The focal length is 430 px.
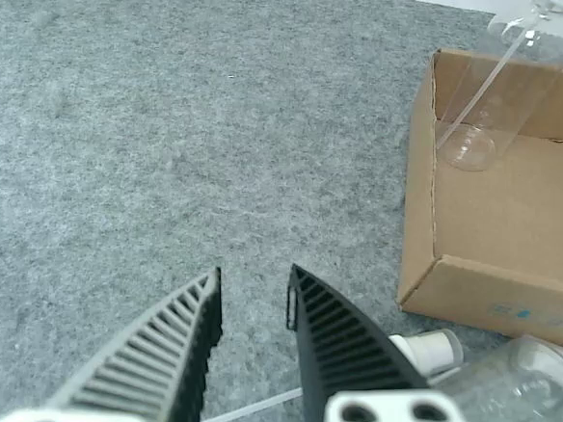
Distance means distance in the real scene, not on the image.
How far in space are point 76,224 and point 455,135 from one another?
10.59 inches

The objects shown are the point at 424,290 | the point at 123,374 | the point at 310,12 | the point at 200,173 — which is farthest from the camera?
the point at 310,12

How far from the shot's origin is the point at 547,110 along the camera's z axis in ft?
1.06

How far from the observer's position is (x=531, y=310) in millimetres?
216

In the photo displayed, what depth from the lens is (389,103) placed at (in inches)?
14.17

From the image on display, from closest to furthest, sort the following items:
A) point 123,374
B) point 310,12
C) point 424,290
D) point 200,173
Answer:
point 123,374, point 424,290, point 200,173, point 310,12

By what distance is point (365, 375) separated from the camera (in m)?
0.09

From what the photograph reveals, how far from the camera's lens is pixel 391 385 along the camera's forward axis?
0.09m

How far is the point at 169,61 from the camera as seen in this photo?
372mm

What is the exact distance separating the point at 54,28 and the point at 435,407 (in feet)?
1.44

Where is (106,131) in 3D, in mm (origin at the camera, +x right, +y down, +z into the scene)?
(-131, -60, 324)

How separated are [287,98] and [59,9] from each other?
0.24 metres

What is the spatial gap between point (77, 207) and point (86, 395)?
23.4cm

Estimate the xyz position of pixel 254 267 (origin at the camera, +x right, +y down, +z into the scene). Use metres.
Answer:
(-0.017, 0.035, 0.267)

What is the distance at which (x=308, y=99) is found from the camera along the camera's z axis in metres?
0.36

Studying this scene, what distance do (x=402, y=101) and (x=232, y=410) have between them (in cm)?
26.8

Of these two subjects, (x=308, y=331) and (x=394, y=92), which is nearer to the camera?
(x=308, y=331)

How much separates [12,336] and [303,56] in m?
0.31

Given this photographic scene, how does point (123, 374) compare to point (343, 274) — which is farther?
point (343, 274)

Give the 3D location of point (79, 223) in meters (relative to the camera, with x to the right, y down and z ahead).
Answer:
(-0.131, 0.008, 0.280)

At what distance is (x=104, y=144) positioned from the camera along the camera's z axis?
316mm

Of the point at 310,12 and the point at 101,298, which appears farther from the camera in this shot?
the point at 310,12

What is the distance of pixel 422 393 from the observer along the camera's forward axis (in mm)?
81
